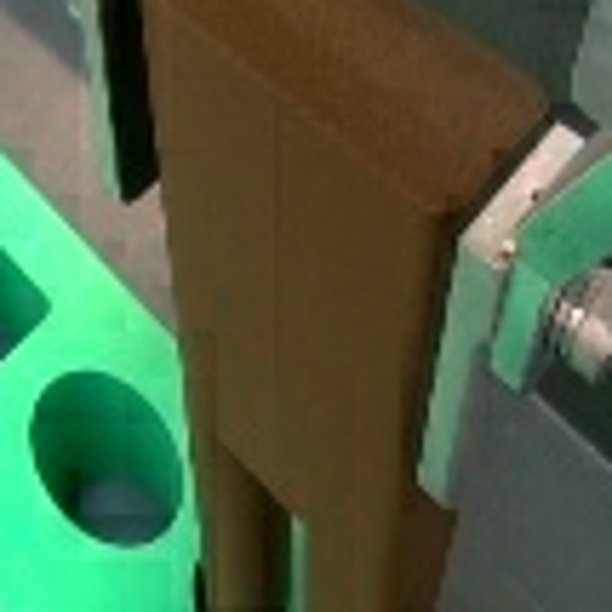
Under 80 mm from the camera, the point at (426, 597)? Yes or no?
No
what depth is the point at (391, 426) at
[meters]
The depth is 0.137 m.
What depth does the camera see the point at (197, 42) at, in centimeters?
Close to 13.1 cm.
